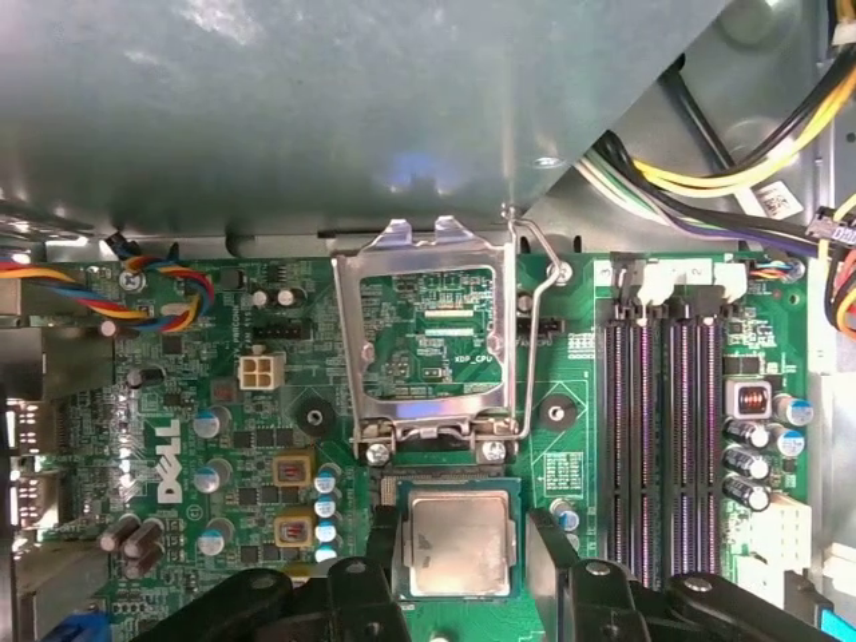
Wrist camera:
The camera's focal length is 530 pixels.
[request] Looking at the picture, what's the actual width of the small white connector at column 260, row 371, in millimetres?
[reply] 13
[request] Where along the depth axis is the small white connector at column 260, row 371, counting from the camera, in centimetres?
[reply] 15.1
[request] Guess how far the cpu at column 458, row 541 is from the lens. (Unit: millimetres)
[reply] 157
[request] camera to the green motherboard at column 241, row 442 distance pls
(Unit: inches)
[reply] 6.4
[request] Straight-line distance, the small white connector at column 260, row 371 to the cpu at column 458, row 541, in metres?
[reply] 0.077
